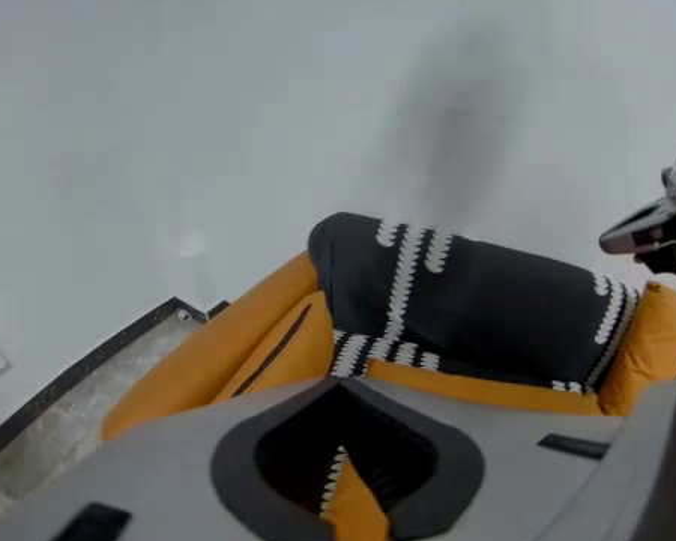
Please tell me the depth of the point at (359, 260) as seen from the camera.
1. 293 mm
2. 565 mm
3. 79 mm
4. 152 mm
2
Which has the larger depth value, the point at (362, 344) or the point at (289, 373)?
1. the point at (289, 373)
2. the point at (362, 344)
2
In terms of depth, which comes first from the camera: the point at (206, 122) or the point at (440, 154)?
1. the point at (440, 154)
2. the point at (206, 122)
1
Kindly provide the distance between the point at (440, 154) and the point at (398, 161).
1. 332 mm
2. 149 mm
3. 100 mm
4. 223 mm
3
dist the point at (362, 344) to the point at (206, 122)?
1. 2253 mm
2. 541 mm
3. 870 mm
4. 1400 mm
3
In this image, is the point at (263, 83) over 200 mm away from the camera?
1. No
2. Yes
2
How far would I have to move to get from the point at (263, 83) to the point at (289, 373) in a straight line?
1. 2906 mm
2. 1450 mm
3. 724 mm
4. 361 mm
3
